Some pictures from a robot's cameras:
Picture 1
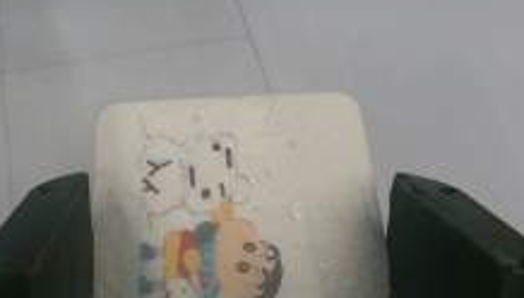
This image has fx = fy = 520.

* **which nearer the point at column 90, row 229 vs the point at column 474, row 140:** The point at column 90, row 229.
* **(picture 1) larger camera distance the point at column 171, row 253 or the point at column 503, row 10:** The point at column 503, row 10.
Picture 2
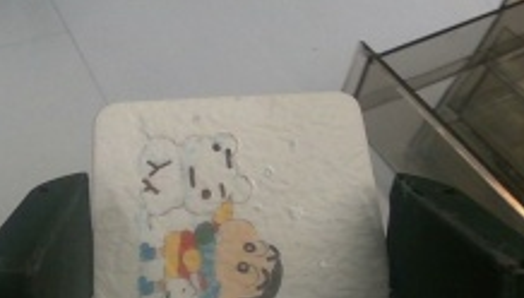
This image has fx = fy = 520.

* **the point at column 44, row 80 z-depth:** 10.6 in.
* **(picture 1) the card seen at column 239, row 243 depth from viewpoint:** 3.4 in.
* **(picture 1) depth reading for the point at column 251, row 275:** 3.3 in.
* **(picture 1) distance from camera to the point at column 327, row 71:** 7.8 in.
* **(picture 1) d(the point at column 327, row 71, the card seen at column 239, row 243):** 4.9 in.
